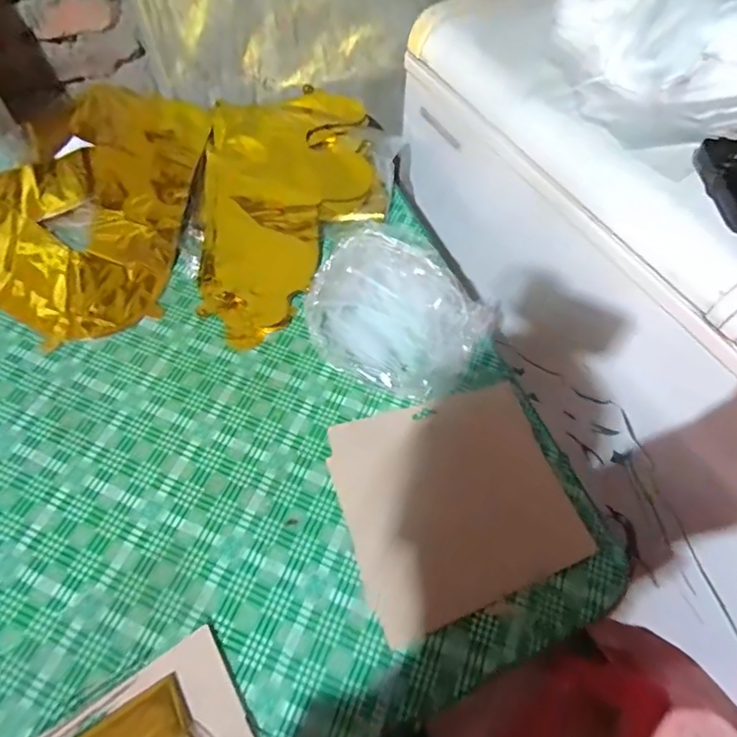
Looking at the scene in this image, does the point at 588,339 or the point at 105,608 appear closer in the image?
the point at 105,608

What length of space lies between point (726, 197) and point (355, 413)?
1.313ft

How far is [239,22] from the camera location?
65.1 cm

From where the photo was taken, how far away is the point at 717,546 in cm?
56.4

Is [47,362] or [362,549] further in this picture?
[47,362]

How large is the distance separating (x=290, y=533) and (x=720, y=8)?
67.6 cm

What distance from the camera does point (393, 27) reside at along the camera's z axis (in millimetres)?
738

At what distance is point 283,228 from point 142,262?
0.538 feet

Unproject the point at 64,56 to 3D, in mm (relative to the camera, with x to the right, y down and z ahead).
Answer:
(-443, -456, 751)

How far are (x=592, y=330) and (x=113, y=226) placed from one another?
581 mm

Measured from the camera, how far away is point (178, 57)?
680 mm

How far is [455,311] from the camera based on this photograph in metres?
0.52

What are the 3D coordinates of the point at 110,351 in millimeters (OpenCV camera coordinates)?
(-267, -19, 556)

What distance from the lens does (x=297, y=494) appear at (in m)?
0.48

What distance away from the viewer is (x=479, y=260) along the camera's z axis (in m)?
0.75

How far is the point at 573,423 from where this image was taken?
0.71 m

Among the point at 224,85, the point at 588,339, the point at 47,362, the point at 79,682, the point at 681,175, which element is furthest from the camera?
the point at 224,85

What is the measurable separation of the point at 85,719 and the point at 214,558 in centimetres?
12.7

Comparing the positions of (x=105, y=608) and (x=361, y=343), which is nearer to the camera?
(x=105, y=608)

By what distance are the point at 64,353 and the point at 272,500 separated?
0.28m

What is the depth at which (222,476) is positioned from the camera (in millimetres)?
490

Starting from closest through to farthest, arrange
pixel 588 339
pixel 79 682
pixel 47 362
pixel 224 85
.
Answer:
pixel 79 682 < pixel 47 362 < pixel 588 339 < pixel 224 85

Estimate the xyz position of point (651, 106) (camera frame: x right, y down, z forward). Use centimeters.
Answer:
(29.5, -27.2, 49.9)
